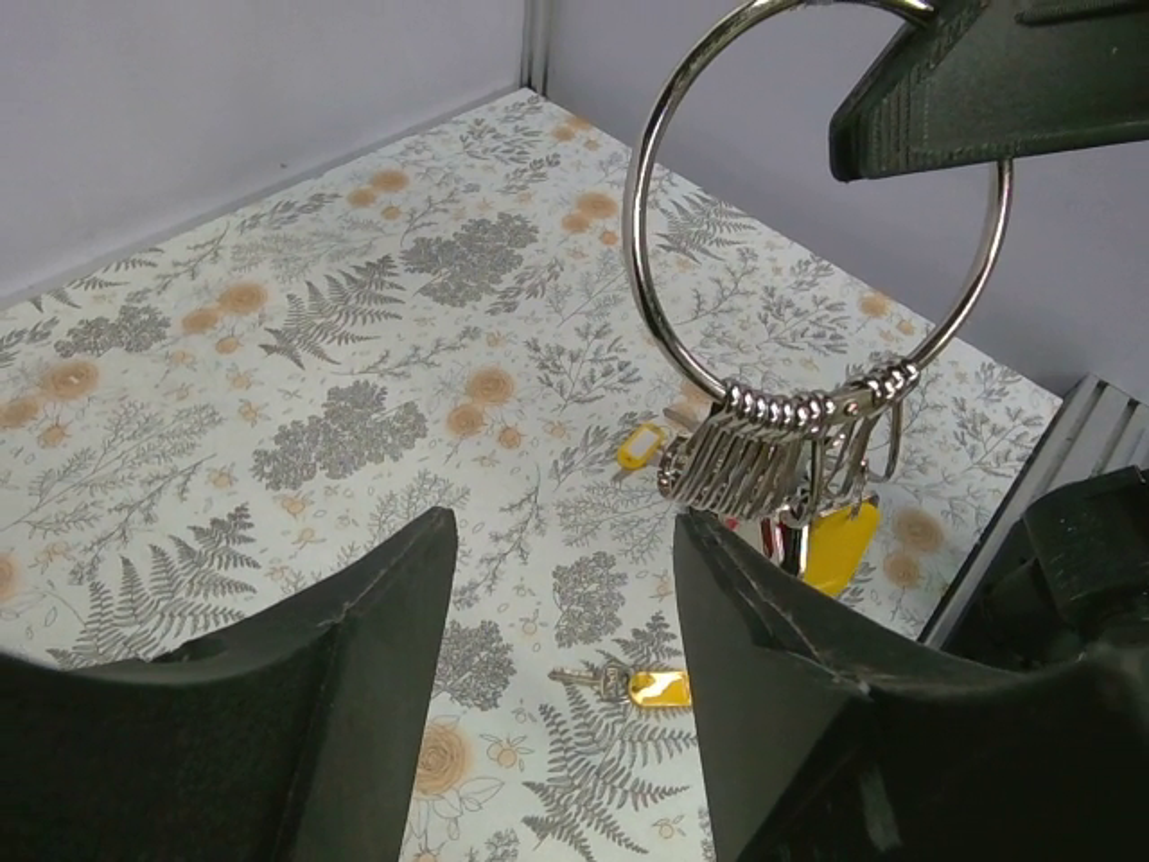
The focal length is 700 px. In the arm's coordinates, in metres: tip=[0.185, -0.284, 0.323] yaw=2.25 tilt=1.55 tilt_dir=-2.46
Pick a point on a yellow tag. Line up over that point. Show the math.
Yellow tag: pixel (656, 690)
Where the gripper would land: (503, 817)
Offset right in the image ≈ 0.090 m
Offset up in the image ≈ 0.073 m
Image right, in the arm's axes = (cos(yaw), sin(yaw)) = (cos(2.25), sin(2.25)) = (-0.628, 0.778)
Image up, in the arm's axes = (-sin(yaw), cos(yaw)) = (-0.778, -0.628)
Move = offset right × image right + offset up × image up = 0.090 × (-0.628, 0.778) + 0.073 × (-0.778, -0.628) = (-0.113, 0.024) m
Target = tip + move = (0.185, -0.284) + (-0.113, 0.024) = (0.072, -0.260) m
Length of the move = √((-0.113)² + 0.024²) = 0.116 m
Already lined up (within 0.02 m)? 0.116 ≥ 0.02, so no
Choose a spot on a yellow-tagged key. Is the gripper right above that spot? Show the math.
Yellow-tagged key: pixel (649, 439)
Where the gripper would land: (503, 817)
Offset right in the image ≈ 0.096 m
Offset up in the image ≈ 0.271 m
Image right, in the arm's axes = (cos(yaw), sin(yaw)) = (cos(2.25), sin(2.25)) = (-0.628, 0.778)
Image up, in the arm's axes = (-sin(yaw), cos(yaw)) = (-0.778, -0.628)
Move = offset right × image right + offset up × image up = 0.096 × (-0.628, 0.778) + 0.271 × (-0.778, -0.628) = (-0.271, -0.096) m
Target = tip + move = (0.185, -0.284) + (-0.271, -0.096) = (-0.086, -0.380) m
Length of the move = √((-0.271)² + (-0.096)²) = 0.288 m
Lined up (within 0.02 m)? 0.288 ≥ 0.02, so no
